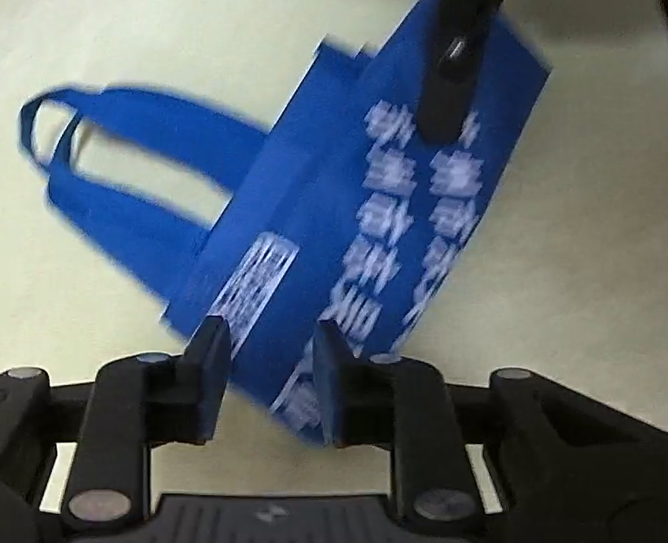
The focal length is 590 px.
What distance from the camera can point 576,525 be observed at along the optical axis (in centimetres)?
5.9

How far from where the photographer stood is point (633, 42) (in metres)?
0.281

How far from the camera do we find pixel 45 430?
0.091 m

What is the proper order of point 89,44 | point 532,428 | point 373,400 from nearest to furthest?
point 532,428 < point 373,400 < point 89,44

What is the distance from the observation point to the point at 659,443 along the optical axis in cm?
7.4

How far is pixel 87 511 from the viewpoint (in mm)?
61

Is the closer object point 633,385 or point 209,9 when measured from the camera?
point 633,385

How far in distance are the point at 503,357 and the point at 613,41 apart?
0.617 feet

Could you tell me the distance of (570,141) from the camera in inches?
10.68

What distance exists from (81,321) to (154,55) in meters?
0.198

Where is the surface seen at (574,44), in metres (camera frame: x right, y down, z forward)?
(0.138, -0.122, 0.291)

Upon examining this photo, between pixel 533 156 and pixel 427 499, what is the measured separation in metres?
0.240

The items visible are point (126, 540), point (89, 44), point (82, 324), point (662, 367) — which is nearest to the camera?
point (126, 540)

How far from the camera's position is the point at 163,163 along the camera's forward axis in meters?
0.340

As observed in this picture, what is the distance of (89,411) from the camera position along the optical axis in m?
0.086

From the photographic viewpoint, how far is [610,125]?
268mm

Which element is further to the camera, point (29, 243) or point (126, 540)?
point (29, 243)

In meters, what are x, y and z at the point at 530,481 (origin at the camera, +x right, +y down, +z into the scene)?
(0.028, 0.030, 0.077)

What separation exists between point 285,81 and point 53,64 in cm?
22.8

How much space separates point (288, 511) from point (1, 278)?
0.357 metres

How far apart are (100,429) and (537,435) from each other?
0.065 meters

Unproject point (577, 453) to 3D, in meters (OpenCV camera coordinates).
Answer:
(0.034, 0.026, 0.074)
